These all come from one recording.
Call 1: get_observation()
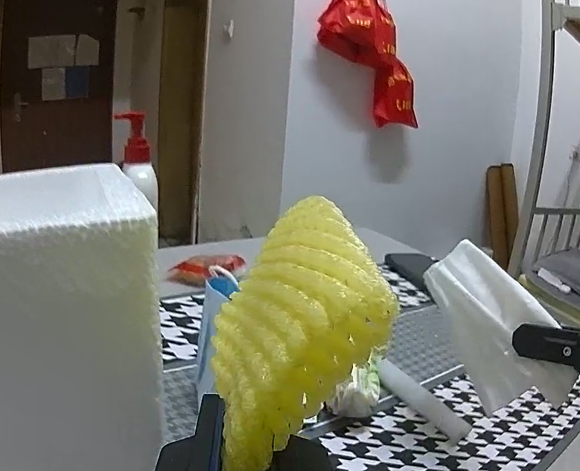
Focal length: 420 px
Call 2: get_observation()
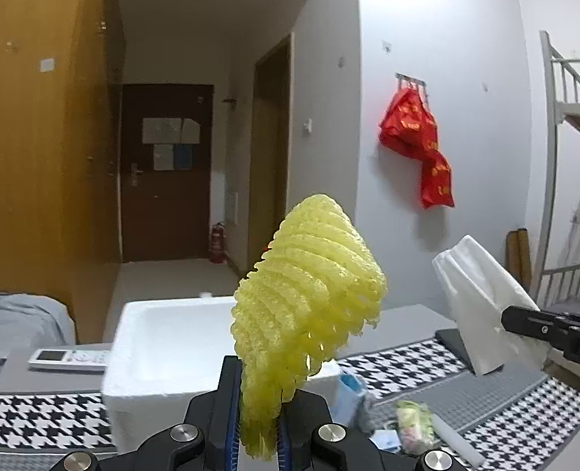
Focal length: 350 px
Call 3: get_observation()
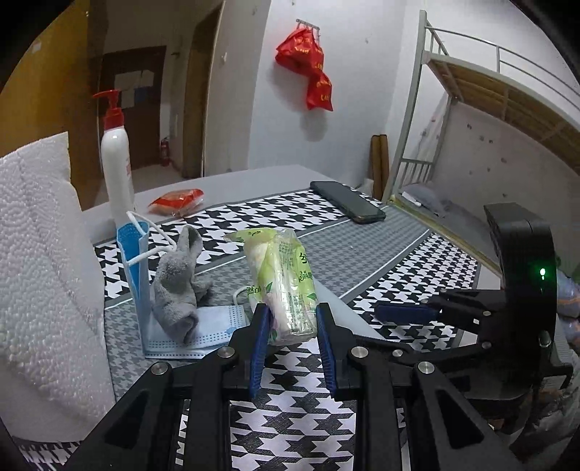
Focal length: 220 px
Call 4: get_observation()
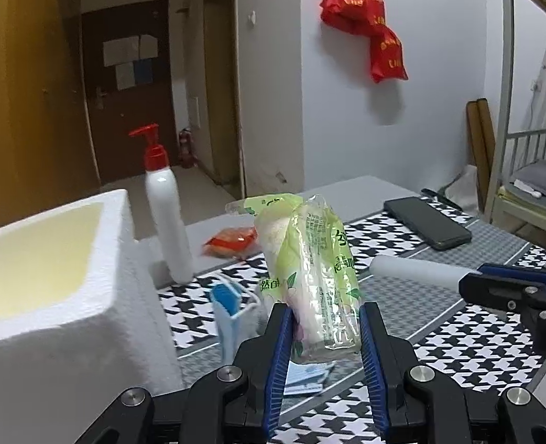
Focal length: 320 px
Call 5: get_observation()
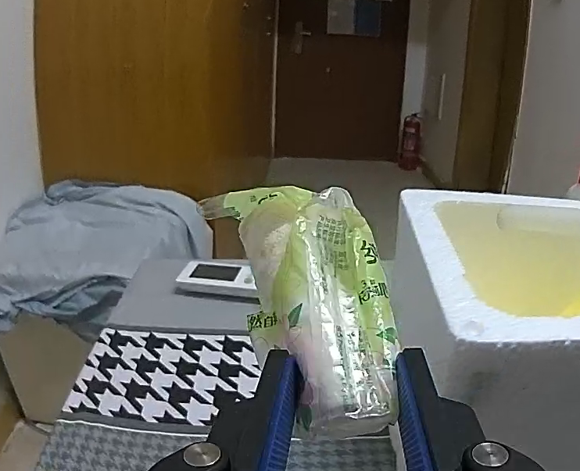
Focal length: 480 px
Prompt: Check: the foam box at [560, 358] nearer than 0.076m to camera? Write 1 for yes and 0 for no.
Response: 0

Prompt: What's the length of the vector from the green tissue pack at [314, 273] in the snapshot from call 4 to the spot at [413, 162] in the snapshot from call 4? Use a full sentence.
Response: The 3D distance between the green tissue pack at [314, 273] in the snapshot from call 4 and the spot at [413, 162] in the snapshot from call 4 comes to 1.94m.

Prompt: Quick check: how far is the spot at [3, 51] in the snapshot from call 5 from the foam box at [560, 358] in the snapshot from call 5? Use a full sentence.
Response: The estimated distance from the foam box at [560, 358] in the snapshot from call 5 to the spot at [3, 51] in the snapshot from call 5 is 1.46m.

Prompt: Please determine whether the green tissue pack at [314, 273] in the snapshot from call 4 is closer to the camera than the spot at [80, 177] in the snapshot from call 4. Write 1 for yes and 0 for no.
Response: 1

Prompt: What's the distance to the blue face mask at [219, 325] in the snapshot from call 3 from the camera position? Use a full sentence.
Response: The distance between the lens and the blue face mask at [219, 325] in the snapshot from call 3 is 0.16m.

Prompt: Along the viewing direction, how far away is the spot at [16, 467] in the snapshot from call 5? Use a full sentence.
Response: From the lens, the spot at [16, 467] in the snapshot from call 5 is about 1.07m away.

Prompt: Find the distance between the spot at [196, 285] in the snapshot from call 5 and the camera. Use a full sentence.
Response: The depth at the spot at [196, 285] in the snapshot from call 5 is 0.50m.

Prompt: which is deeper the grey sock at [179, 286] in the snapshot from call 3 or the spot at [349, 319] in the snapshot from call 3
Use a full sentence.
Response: Of the grey sock at [179, 286] in the snapshot from call 3 and the spot at [349, 319] in the snapshot from call 3, the one with the larger depth is the spot at [349, 319] in the snapshot from call 3.

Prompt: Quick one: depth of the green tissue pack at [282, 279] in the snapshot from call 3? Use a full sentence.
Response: The green tissue pack at [282, 279] in the snapshot from call 3 is at a depth of 0.13m.

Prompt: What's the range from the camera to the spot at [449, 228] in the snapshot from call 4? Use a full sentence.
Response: The range from the camera to the spot at [449, 228] in the snapshot from call 4 is 0.45m.

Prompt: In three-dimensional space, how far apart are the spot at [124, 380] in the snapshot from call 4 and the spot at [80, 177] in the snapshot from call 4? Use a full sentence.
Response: Going straight from the spot at [124, 380] in the snapshot from call 4 to the spot at [80, 177] in the snapshot from call 4 covers 2.78m.

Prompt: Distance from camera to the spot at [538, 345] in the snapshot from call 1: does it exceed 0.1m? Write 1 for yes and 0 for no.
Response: 1

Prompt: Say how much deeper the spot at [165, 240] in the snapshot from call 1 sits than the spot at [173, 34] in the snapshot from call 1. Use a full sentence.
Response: From the viewpoint, the spot at [165, 240] in the snapshot from call 1 is farther than the spot at [173, 34] in the snapshot from call 1 by approximately 0.43m.

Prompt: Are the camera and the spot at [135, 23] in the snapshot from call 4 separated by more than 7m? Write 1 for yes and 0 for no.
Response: 0

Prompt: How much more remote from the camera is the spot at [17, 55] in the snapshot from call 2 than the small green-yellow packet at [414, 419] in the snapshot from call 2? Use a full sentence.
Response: From the camera, the spot at [17, 55] in the snapshot from call 2 is more distant than the small green-yellow packet at [414, 419] in the snapshot from call 2 by 0.61m.

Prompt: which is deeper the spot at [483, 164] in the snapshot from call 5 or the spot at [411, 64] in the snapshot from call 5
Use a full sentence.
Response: Of the spot at [483, 164] in the snapshot from call 5 and the spot at [411, 64] in the snapshot from call 5, the more distant from the viewpoint is the spot at [411, 64] in the snapshot from call 5.

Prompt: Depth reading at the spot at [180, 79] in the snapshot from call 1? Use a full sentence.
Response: From the lens, the spot at [180, 79] in the snapshot from call 1 is about 2.70m away.

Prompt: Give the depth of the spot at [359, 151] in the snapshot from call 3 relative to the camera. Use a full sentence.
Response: From where the picture was taken, the spot at [359, 151] in the snapshot from call 3 is about 1.92m away.

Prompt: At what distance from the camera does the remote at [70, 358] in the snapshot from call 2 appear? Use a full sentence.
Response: Looking through the camera, the remote at [70, 358] in the snapshot from call 2 is about 0.45m away.

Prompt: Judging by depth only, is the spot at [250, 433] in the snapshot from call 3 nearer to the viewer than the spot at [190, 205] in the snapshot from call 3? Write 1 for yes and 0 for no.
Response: 1

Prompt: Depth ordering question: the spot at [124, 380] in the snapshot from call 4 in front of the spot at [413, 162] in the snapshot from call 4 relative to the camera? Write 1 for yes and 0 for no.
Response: 1

